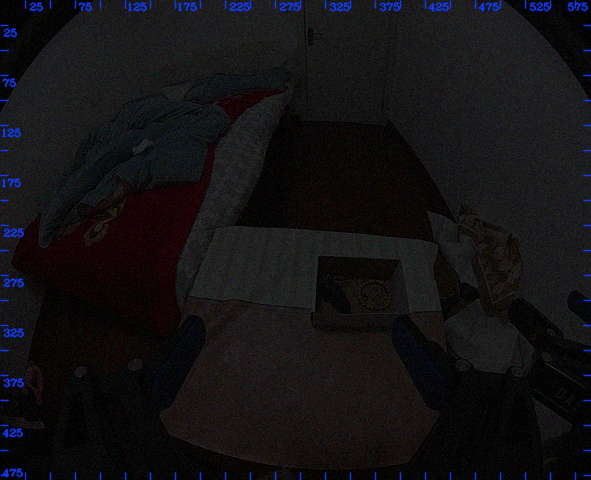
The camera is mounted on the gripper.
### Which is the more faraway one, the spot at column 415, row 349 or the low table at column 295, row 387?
I'd go with the low table at column 295, row 387.

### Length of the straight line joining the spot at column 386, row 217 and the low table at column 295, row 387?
Looks like 1.115 m.

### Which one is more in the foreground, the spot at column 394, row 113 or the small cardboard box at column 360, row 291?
That would be the small cardboard box at column 360, row 291.

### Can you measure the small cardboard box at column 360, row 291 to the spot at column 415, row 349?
That's roughly 0.393 m.

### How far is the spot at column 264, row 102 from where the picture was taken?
Around 1.250 m.

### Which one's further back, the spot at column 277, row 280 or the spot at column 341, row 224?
I'd go with the spot at column 341, row 224.

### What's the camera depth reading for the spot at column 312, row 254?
0.536 m or so.

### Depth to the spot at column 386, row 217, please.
I'd estimate 1.236 m.

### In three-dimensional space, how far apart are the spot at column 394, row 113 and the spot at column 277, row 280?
I'd say 2.287 m.

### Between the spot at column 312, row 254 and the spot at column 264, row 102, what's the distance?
Around 1.242 m.

